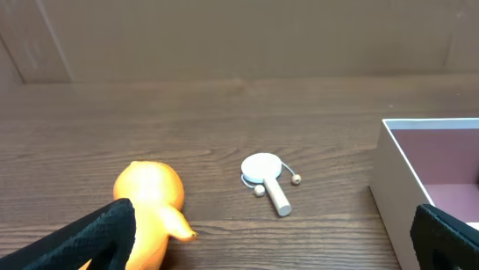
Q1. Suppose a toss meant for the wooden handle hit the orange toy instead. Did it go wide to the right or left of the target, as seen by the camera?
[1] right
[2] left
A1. 2

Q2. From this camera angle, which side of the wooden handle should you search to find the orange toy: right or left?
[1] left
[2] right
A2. 1

